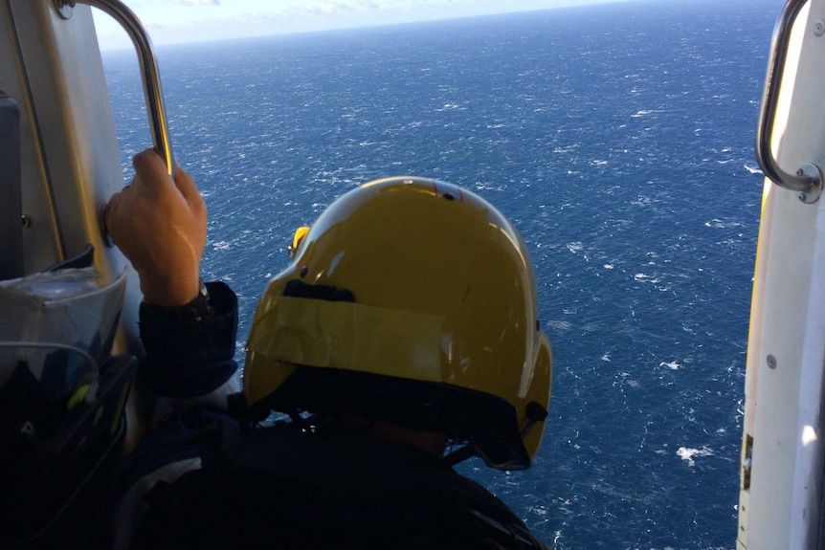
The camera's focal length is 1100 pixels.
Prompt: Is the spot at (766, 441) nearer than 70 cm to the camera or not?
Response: No

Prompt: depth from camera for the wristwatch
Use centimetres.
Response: 113.1

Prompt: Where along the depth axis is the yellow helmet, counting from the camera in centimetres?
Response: 97.1

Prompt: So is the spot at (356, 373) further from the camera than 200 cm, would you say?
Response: No

